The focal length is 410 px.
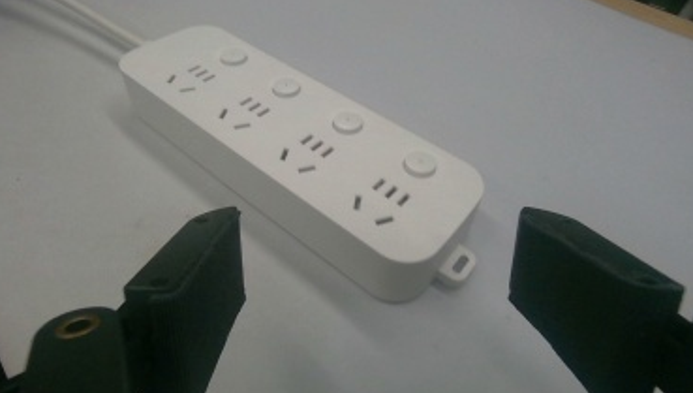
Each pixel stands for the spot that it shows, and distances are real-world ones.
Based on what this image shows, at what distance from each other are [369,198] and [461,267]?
52 mm

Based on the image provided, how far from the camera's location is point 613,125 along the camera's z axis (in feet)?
0.888

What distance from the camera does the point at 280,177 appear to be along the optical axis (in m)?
0.173

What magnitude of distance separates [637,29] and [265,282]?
0.382m

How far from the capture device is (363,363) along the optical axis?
0.508 feet

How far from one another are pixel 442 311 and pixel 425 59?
0.658 ft

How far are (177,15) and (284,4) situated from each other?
8.7cm

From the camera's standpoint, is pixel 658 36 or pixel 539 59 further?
pixel 658 36

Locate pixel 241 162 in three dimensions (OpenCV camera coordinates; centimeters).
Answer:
(-4.7, -1.5, 18.2)

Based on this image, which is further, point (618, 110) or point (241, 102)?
point (618, 110)

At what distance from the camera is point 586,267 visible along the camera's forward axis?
0.254ft

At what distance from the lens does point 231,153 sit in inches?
7.18

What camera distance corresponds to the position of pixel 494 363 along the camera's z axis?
160mm

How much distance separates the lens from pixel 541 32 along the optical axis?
345 millimetres

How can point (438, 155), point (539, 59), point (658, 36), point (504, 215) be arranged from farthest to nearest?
point (658, 36) > point (539, 59) > point (504, 215) > point (438, 155)

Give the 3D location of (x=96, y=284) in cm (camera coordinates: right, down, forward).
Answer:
(-10.5, 3.7, 16.5)

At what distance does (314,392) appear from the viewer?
14.6 cm

